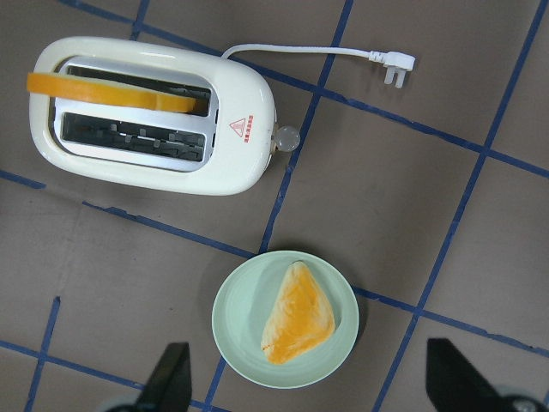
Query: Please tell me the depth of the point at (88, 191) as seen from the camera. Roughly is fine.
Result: 52 cm
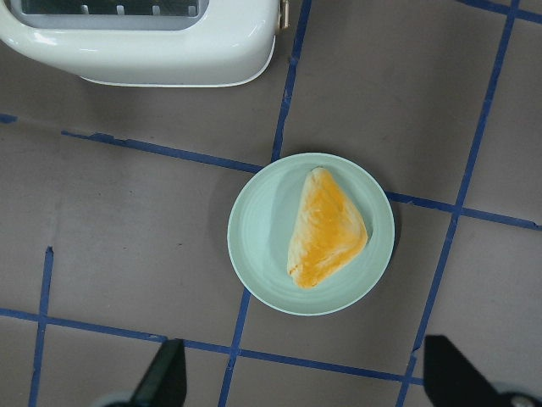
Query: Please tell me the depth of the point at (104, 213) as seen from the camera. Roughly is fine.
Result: 47 cm
